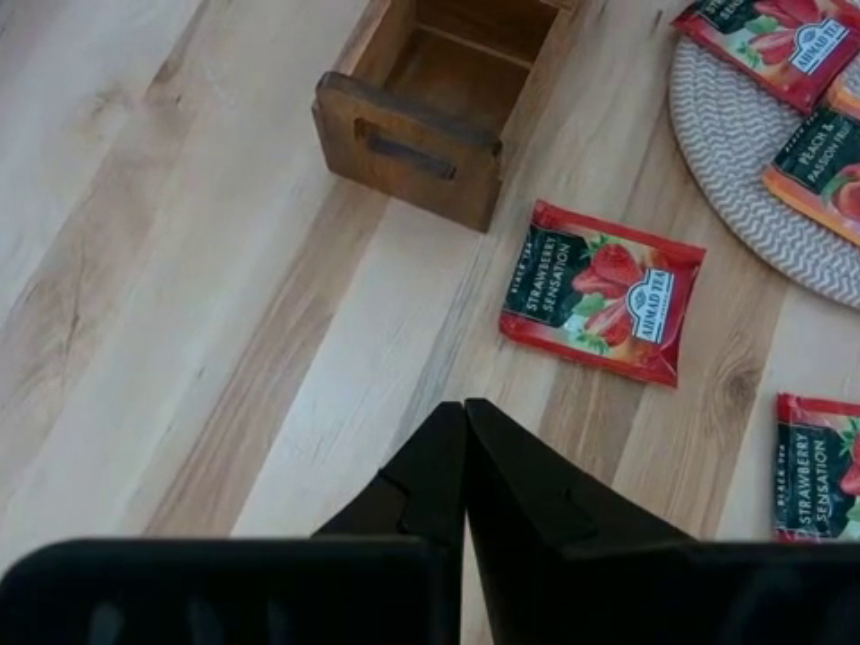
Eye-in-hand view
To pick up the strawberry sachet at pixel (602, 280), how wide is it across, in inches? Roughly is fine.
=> From the image, the width of the strawberry sachet at pixel (602, 280) is estimated at 3 inches.
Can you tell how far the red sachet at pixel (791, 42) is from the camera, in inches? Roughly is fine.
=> The distance from the camera to the red sachet at pixel (791, 42) is 10 inches.
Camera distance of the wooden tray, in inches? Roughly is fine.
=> The range from the camera to the wooden tray is 11 inches.
